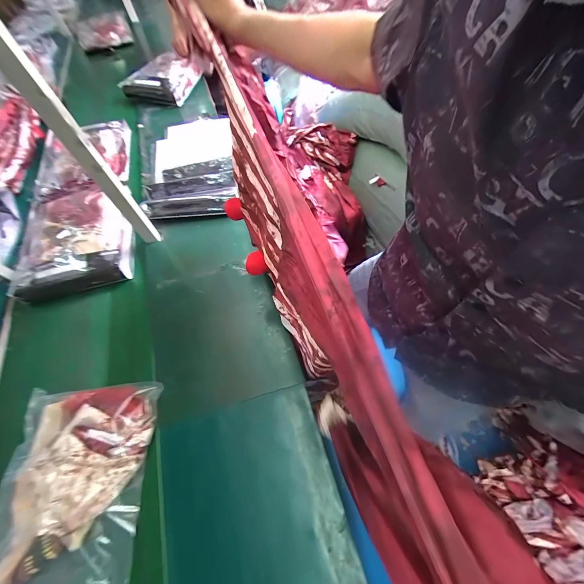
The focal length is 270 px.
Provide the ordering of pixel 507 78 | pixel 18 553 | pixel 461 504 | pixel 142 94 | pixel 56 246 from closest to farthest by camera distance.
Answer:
pixel 507 78, pixel 461 504, pixel 18 553, pixel 56 246, pixel 142 94

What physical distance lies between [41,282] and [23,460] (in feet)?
1.447

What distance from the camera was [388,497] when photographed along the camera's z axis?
34.9 cm

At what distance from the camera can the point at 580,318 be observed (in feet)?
0.583

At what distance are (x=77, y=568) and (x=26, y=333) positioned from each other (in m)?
0.564

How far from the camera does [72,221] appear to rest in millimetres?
826

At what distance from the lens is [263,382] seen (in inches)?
24.82

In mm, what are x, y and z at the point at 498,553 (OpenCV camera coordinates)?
(185, 235, 239)

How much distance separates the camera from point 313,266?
0.266 meters

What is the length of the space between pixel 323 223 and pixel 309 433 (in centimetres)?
50.5

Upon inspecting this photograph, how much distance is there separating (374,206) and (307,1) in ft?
6.499

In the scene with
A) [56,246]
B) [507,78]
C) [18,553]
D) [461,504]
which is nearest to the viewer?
[507,78]

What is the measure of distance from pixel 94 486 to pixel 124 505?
70 millimetres

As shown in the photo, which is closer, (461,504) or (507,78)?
(507,78)

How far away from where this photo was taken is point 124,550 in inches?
19.41

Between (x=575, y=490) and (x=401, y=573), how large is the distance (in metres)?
1.003

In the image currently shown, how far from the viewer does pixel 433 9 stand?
0.663ft

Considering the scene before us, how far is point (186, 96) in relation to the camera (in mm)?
1271

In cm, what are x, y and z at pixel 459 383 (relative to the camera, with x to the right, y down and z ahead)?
(32.1, 17.6, 51.2)

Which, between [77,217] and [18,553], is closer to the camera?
[18,553]

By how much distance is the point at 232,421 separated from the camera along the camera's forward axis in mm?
576

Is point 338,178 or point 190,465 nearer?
point 190,465

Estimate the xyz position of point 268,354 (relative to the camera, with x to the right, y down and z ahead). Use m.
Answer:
(-0.060, 0.158, 0.670)
